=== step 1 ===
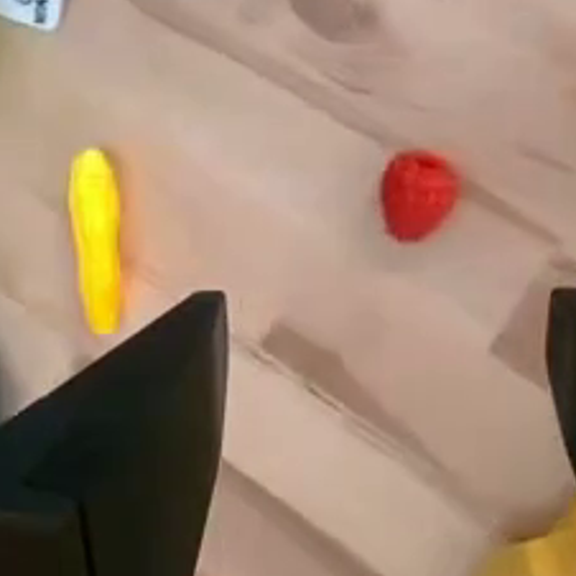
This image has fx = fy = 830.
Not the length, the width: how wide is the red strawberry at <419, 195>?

Roughly 24 millimetres

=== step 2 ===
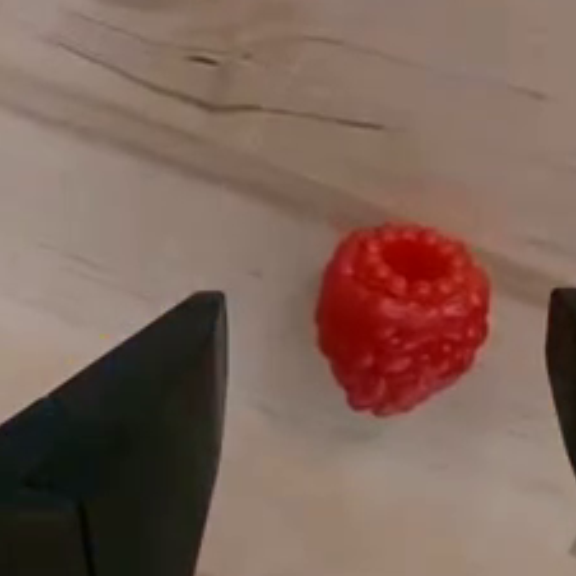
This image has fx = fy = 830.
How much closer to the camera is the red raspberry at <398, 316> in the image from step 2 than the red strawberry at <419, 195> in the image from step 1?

140 millimetres

